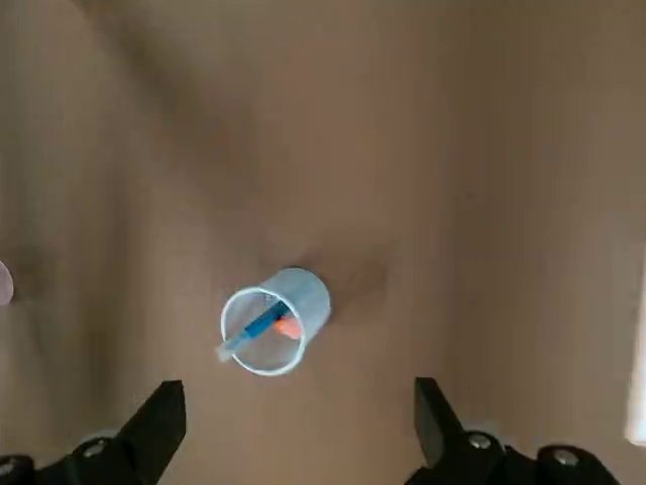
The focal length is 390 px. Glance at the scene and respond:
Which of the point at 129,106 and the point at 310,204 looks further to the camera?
the point at 129,106

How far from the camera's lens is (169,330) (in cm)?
53.4

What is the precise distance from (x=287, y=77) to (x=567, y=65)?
273 millimetres

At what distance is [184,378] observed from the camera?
0.541m

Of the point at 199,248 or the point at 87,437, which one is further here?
the point at 87,437

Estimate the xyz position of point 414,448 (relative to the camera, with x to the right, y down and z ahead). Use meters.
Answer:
(0.106, 0.240, 0.458)

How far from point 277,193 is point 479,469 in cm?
39.4

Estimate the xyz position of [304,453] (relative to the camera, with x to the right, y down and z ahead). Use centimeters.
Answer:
(-2.6, 27.1, 50.4)

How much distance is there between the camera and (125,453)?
103 millimetres

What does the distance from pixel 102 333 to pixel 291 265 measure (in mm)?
326

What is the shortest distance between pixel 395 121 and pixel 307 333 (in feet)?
0.766

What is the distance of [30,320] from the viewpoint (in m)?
0.613

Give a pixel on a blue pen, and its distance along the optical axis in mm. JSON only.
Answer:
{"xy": [254, 327], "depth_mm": 393}

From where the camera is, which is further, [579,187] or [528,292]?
[528,292]

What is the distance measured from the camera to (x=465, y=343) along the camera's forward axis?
419mm

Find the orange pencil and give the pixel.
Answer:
(291,327)

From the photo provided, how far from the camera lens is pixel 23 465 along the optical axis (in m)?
0.092

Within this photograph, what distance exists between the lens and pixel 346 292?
0.449 m

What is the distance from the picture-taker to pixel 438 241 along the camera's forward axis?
0.410 m
